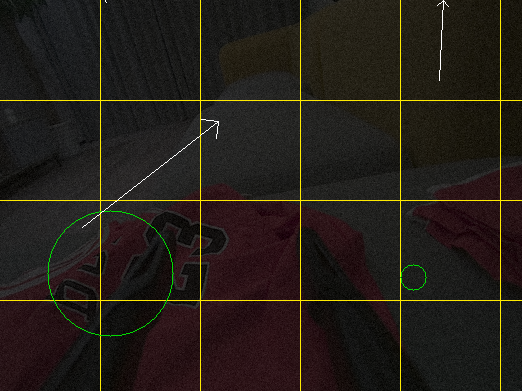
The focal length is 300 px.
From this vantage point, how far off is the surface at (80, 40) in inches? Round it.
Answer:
129 inches
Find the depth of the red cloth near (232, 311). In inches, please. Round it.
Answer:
8 inches
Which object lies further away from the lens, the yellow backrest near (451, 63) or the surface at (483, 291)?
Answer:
the yellow backrest near (451, 63)
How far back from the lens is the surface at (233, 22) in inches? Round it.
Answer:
129 inches
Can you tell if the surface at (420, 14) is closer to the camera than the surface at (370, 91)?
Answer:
yes
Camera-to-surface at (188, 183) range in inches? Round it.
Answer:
24 inches
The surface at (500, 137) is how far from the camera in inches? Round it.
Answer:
20 inches
